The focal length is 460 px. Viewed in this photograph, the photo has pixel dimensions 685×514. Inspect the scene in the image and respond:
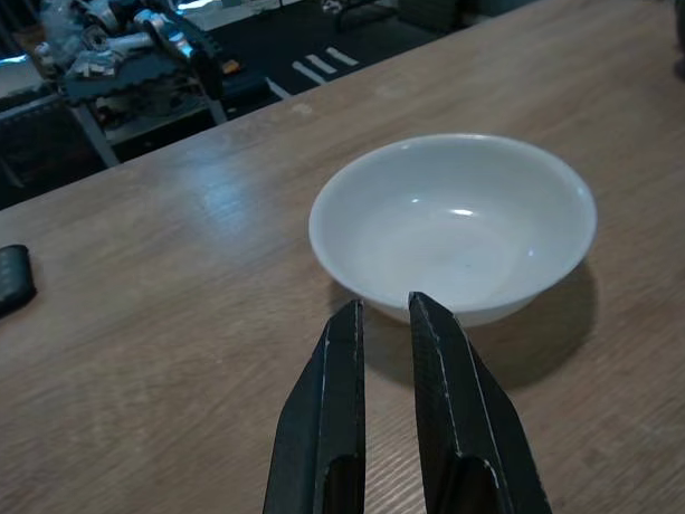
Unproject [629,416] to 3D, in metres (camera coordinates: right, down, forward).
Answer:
(0.121, 0.067, 0.190)

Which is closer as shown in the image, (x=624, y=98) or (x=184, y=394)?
(x=184, y=394)

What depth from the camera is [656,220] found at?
0.874ft

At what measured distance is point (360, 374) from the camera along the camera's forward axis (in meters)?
0.08

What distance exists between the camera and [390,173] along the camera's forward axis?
28.5 cm

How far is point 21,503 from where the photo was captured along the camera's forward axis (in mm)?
215

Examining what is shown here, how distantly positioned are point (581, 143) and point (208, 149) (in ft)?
1.04

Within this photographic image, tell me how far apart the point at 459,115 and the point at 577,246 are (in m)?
0.21

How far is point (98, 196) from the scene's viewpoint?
16.06 inches

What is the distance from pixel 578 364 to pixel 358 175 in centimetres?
15.5

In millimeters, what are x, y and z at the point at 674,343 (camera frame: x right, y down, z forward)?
(154, 40, 210)

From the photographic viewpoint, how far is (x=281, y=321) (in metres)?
0.26

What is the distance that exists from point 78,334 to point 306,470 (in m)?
0.28

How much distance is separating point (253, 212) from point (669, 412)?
27.5cm

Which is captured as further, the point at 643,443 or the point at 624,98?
the point at 624,98

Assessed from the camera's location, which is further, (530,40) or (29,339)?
(530,40)

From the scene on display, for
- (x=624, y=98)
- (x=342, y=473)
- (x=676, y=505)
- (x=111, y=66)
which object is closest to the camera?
(x=342, y=473)

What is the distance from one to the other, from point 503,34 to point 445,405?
549mm

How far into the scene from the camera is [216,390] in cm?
23.8

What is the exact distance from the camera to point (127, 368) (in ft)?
0.85

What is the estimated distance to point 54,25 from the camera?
1.62 meters

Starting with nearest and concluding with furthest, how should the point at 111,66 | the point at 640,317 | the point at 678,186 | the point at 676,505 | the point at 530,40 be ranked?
the point at 676,505, the point at 640,317, the point at 678,186, the point at 530,40, the point at 111,66

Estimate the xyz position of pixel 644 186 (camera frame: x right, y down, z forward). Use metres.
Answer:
(0.194, -0.045, 0.290)
